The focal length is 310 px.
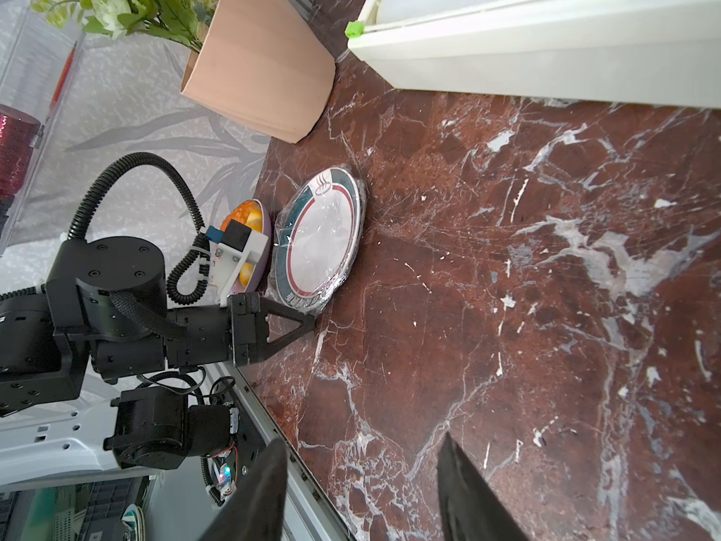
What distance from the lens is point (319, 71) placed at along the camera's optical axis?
489mm

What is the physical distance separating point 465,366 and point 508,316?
4.7 cm

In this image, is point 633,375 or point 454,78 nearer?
point 633,375

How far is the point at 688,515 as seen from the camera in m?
0.141

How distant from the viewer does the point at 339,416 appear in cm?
32.1

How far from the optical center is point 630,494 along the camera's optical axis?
15.6 cm

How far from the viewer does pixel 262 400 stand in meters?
0.443

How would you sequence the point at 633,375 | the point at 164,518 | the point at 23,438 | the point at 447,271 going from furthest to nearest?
the point at 164,518 → the point at 23,438 → the point at 447,271 → the point at 633,375

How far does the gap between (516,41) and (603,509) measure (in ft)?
0.815

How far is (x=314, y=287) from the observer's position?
40.1 centimetres

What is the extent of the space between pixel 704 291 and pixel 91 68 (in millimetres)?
826

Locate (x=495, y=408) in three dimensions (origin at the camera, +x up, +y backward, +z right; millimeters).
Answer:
(-87, -212, 91)

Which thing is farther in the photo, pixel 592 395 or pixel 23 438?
pixel 23 438

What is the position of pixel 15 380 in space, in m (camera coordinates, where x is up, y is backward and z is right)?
(-0.075, -0.230, -0.255)

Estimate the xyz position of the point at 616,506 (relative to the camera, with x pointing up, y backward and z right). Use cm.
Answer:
(-11.1, -15.8, 13.0)

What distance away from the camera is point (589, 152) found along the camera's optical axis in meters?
0.207

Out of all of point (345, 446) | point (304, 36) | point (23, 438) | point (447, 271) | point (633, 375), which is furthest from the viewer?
point (304, 36)

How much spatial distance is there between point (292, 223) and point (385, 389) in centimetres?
28.0

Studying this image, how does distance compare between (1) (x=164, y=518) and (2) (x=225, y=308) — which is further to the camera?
(1) (x=164, y=518)

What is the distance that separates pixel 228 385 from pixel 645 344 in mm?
527

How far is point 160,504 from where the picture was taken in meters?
0.650

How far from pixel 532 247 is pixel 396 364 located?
14.4 centimetres

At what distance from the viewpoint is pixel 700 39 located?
0.133 meters
